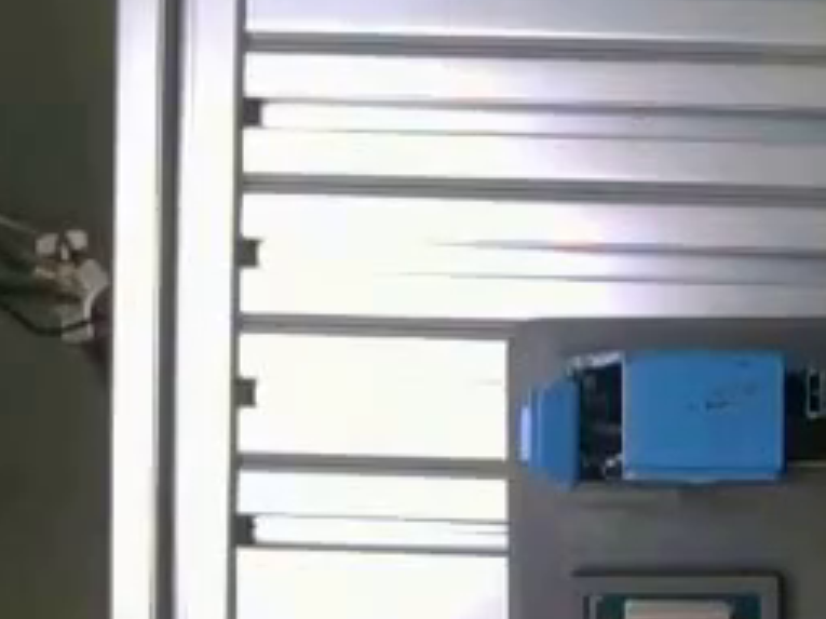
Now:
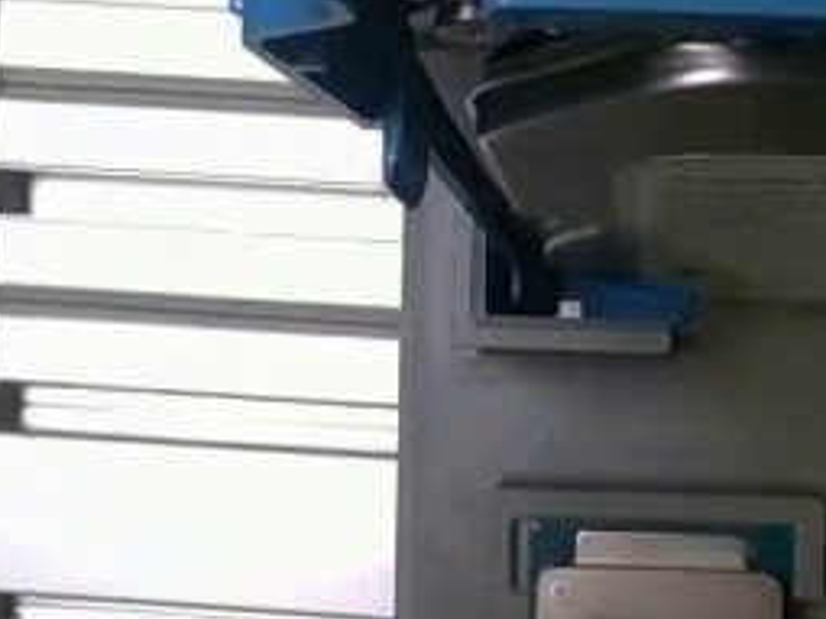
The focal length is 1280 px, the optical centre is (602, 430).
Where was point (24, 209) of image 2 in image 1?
[252, 402]
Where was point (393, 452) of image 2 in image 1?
[504, 550]
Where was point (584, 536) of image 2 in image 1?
[630, 604]
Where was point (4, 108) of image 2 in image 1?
[245, 339]
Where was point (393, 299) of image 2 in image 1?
[501, 454]
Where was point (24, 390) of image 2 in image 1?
[255, 518]
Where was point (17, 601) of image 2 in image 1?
out of view
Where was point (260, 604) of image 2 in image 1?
out of view
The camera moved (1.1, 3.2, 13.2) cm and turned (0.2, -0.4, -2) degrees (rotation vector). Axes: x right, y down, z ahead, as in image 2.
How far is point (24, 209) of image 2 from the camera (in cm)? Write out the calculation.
Match in image 1: (252, 402)
Lens distortion: small
Corrected for the turn = (252, 402) rotated by (-0.2, 0.4, 2) degrees = (263, 394)
Disparity in x = 263 − 24 = 239 px
Pixels from centre = 263 − 602 = -339 px
Depth = (focal length × move right − pixels from centre × move ahead) ÷ disparity = (1280 × 1.1 − (-339) × 13.2) ÷ 239 = (1408 − (-4474.8)) ÷ 239 = 5882.8 ÷ 239 = 24.6 cm
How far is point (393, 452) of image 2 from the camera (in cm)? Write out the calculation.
Match in image 1: (504, 550)
Lens distortion: small
Corrected for the turn = (504, 550) rotated by (-0.2, 0.4, 2) degrees = (509, 551)
Disparity in x = 509 − 393 = 116 px
Pixels from centre = 509 − 602 = -93 px
Depth = (focal length × move right − pixels from centre × move ahead) ÷ disparity = (1280 × 1.1 − (-93) × 13.2) ÷ 116 = (1408 − (-1227.6)) ÷ 116 = 2635.6 ÷ 116 = 22.7 cm
